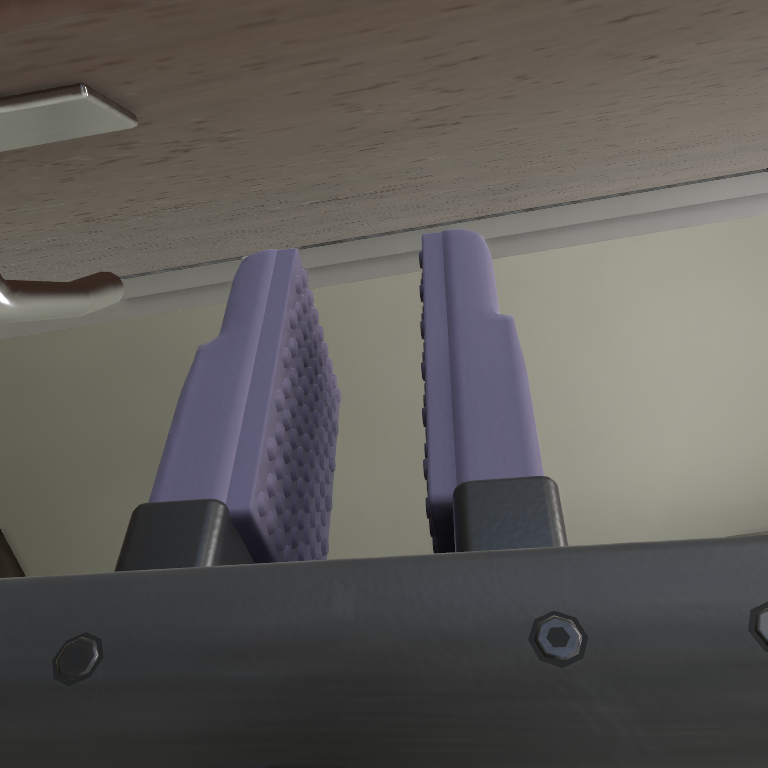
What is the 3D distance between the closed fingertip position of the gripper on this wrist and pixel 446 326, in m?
0.033

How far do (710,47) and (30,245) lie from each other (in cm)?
46.6

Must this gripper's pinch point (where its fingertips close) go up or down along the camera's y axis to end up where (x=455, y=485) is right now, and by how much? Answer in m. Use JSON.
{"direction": "down", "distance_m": 0.022}

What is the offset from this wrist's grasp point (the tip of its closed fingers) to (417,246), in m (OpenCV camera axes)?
(0.046, -0.172, 0.826)

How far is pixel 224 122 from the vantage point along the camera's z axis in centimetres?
28.4

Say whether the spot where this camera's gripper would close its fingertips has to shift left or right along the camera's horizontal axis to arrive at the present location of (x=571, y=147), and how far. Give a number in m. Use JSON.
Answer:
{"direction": "right", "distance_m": 0.129}

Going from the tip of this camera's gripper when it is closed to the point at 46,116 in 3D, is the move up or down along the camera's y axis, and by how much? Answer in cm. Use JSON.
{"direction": "up", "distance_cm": 7.3}

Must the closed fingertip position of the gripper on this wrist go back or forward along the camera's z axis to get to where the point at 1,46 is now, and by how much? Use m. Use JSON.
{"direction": "forward", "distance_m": 0.049}

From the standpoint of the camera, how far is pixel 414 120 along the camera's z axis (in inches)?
13.11

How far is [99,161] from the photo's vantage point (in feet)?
1.030

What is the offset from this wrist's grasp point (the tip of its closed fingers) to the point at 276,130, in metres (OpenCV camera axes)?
(-0.045, -0.099, 0.179)

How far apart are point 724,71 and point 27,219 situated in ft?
1.262

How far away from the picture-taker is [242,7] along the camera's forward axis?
0.591 feet

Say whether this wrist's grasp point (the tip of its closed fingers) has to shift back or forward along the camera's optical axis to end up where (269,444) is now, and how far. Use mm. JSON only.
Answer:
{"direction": "back", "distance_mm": 39}

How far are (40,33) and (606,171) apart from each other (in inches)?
22.56

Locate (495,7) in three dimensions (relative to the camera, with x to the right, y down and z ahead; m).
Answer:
(0.032, -0.109, 0.208)

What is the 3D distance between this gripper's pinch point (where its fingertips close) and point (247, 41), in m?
0.118

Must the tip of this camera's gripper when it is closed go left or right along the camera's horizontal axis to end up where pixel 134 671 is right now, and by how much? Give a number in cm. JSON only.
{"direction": "left", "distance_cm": 2.1}

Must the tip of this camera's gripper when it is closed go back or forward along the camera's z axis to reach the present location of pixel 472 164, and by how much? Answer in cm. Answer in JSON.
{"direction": "forward", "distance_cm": 36.0}

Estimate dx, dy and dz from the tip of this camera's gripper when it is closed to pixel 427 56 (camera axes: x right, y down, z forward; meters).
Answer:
(0.016, -0.100, 0.112)
